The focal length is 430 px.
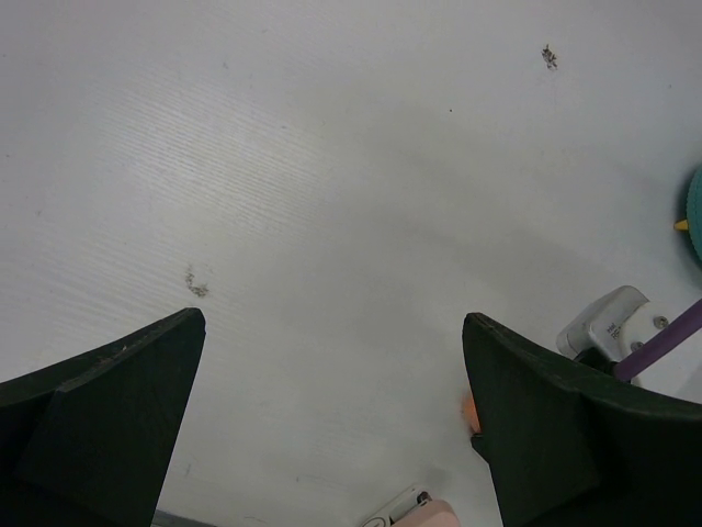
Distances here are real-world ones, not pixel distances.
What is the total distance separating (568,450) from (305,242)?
0.242 meters

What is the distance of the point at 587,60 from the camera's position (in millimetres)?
388

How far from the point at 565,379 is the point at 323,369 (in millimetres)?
226

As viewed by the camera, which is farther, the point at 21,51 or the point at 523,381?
the point at 21,51

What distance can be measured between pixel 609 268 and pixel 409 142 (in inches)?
8.26

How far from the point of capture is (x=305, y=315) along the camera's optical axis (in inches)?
11.78

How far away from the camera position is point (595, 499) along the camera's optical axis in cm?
7.1

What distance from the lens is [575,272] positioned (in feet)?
1.189

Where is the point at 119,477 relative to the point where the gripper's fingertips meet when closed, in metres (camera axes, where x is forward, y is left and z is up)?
(-0.053, 0.046, -0.030)

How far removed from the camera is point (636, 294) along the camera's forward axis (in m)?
0.187

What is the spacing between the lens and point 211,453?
0.905 ft

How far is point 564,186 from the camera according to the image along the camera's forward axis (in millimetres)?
368

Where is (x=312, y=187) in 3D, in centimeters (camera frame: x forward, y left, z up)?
(30.9, 2.5, 6.0)

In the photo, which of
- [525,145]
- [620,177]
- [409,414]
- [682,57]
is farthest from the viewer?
[682,57]

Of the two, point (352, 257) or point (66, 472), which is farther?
point (352, 257)

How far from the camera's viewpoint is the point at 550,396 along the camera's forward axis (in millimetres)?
86

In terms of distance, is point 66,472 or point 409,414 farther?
point 409,414

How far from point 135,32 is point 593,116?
380 millimetres

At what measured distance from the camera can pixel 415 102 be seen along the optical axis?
33.7 centimetres

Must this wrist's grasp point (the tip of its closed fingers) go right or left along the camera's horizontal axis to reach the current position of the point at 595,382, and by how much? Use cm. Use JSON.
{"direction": "right", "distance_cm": 5.5}

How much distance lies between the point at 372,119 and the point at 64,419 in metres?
0.295

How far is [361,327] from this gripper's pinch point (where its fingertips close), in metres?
0.162

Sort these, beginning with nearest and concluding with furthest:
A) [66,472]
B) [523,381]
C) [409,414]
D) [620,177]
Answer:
[66,472] < [523,381] < [409,414] < [620,177]

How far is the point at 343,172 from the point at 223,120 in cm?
9.2

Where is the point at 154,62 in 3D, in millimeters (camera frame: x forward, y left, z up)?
(288, 131, 141)

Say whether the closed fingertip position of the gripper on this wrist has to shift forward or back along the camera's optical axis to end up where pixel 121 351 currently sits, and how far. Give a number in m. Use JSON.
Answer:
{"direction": "back", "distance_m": 0.047}

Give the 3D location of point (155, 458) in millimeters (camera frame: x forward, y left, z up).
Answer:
(114, 51, -50)
